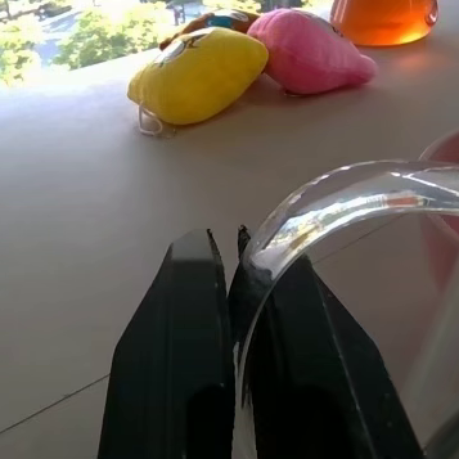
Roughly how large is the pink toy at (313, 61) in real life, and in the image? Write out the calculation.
Actual size ≈ 9.0 cm
Edges: (260, 17), (342, 86)
Size in pixels = √((342 - 260)² + (86 - 17)²) = 107 px
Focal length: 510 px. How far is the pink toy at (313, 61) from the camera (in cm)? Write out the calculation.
Distance from the camera = focal length × actual size / size in pixels = 510 × 9.0 / 107 = 42.9 cm
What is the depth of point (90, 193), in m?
0.340
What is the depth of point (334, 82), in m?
0.421
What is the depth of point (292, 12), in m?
0.410
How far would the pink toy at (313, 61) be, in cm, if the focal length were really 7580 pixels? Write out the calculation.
Distance from the camera = focal length × actual size / size in pixels = 7580 × 9.0 / 107 = 637.6 cm
